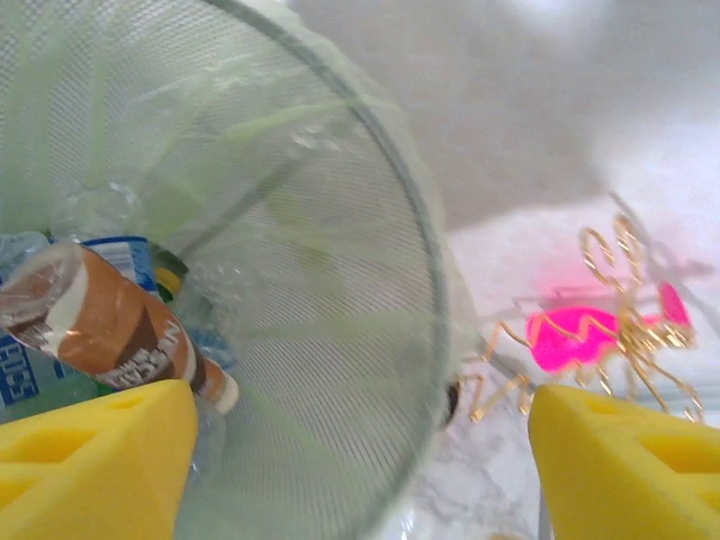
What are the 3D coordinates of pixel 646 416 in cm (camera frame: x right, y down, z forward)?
(4.9, 2.5, 7.4)

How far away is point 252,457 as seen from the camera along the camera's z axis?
0.919 ft

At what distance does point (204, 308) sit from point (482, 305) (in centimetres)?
44.3

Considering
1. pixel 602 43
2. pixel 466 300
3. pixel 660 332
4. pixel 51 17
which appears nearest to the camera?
pixel 51 17

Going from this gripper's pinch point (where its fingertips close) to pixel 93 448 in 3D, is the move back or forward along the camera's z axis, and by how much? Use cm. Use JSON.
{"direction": "back", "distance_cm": 2.7}

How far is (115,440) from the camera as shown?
2.73 inches

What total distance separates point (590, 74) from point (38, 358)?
0.45 metres

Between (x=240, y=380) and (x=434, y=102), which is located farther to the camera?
(x=434, y=102)

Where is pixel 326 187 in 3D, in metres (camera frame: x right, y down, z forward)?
(-0.021, -0.054, 0.295)

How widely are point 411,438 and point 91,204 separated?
0.979ft

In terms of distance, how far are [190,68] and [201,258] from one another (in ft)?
0.64

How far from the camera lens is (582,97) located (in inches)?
14.98

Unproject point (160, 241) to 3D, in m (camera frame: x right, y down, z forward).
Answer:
(-0.184, -0.025, 0.407)

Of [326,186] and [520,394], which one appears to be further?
[520,394]

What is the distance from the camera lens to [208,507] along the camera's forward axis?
0.23 m

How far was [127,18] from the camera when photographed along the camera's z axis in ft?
0.66

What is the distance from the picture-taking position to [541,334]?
584mm

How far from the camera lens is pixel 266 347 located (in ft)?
1.19

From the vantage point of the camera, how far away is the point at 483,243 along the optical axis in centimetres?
56.9

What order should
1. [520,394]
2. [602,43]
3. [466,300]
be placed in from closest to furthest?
[466,300], [602,43], [520,394]

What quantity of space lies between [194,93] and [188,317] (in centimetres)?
19.3

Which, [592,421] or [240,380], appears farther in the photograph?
[240,380]

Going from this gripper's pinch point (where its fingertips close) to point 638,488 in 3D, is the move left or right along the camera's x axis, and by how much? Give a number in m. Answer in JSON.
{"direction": "right", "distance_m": 0.037}

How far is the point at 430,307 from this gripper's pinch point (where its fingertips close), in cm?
16.6

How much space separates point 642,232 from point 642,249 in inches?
1.15

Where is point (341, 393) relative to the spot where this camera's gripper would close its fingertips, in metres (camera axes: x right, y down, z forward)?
(-0.012, 0.049, 0.182)

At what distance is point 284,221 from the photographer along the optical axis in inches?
12.88
